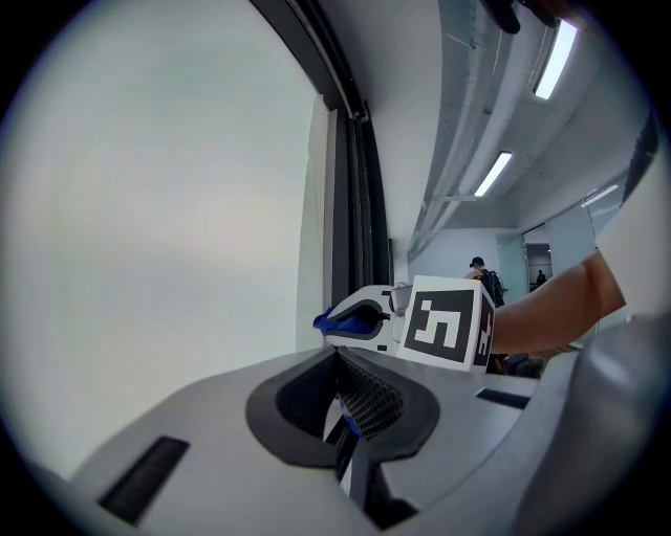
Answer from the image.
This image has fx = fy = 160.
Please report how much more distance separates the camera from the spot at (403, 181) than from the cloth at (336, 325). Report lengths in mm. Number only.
595
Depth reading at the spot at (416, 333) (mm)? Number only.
113
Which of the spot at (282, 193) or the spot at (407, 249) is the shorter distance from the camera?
spot at (282, 193)
